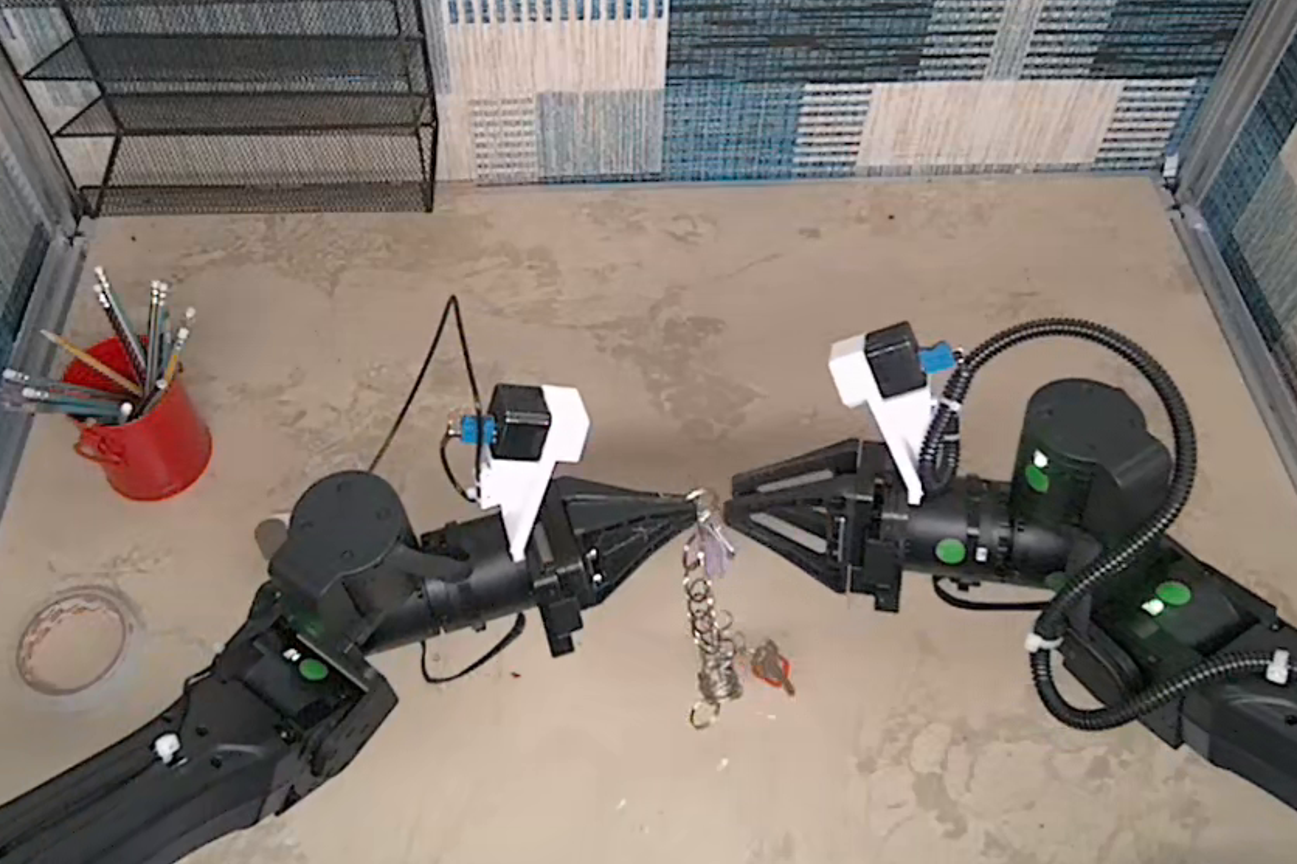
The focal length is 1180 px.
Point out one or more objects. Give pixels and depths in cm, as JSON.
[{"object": "black wire mesh shelf", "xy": [194, 39], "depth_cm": 111.8}, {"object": "tape roll", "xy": [70, 639], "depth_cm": 93.1}, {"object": "red pencil cup", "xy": [146, 427], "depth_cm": 94.1}]
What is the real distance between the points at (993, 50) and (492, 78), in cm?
49.4
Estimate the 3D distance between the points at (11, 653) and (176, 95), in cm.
54.3
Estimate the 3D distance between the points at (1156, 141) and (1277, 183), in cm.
14.2
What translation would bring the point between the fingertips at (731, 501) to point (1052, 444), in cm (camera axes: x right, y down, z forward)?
14.4, -4.8, -11.6
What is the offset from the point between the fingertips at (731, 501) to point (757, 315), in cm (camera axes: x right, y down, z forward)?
8.0, -10.6, 44.1
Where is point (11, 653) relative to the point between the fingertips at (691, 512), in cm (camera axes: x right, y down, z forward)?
-50.0, 14.8, 22.3
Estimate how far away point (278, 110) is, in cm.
118.4
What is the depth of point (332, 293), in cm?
115.6
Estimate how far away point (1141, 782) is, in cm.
85.5
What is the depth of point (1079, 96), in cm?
119.5
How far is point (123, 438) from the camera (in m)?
0.938
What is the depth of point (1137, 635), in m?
0.575
